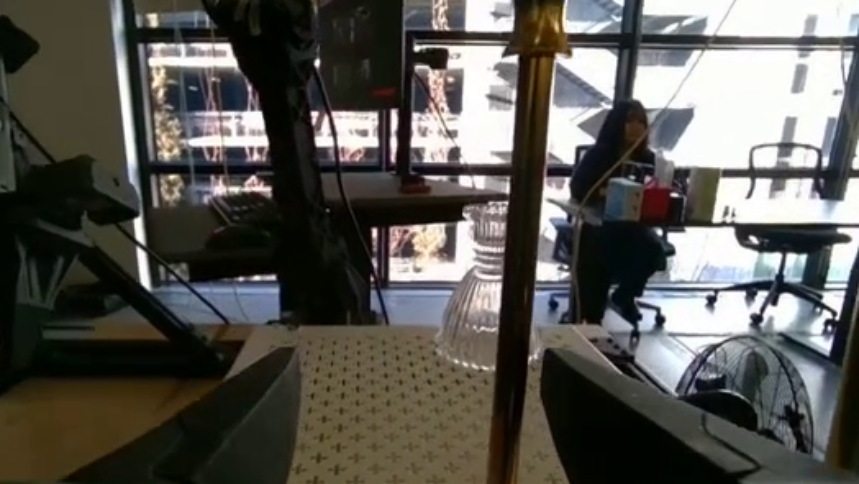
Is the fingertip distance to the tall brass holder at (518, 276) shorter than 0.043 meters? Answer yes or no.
yes

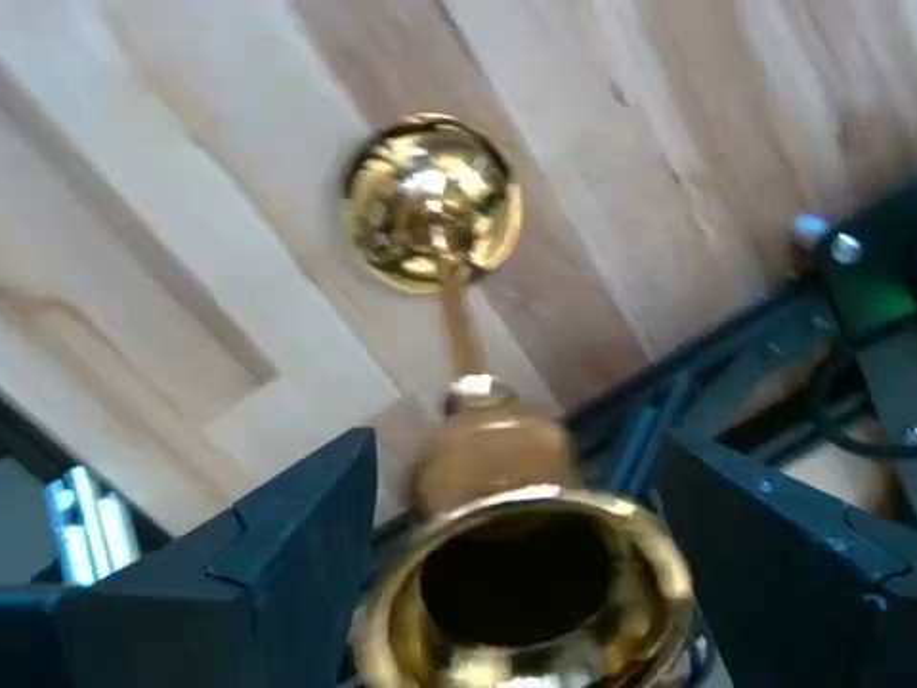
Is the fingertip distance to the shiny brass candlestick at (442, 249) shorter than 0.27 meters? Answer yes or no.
yes

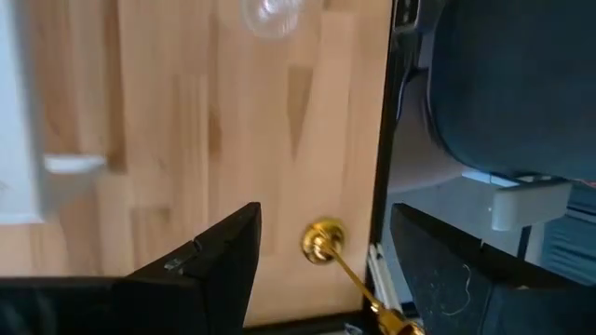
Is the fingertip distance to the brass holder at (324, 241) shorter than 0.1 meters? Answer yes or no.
no

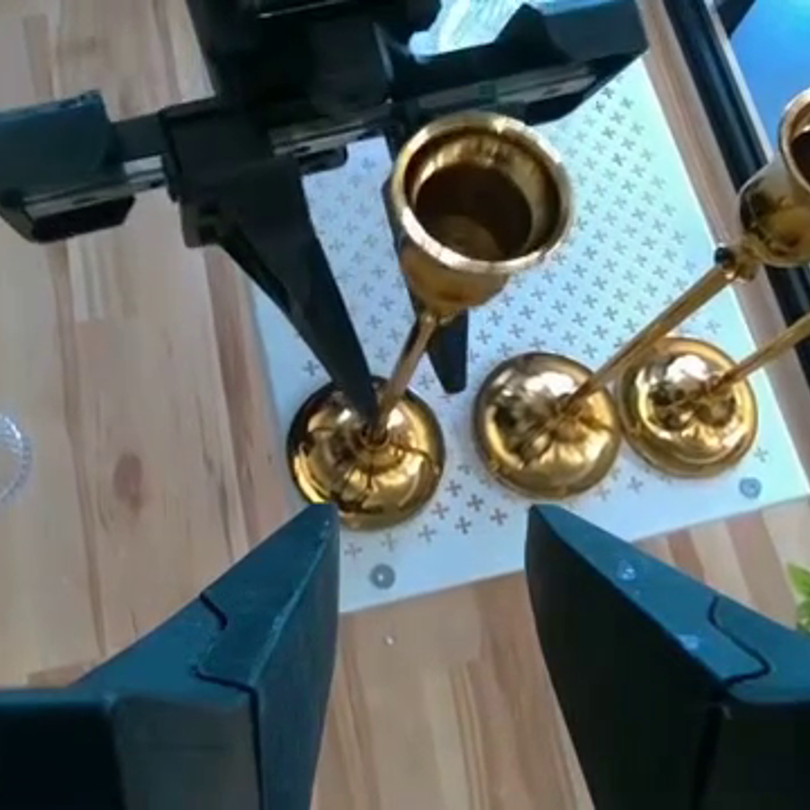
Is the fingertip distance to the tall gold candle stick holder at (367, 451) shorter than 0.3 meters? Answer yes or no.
yes

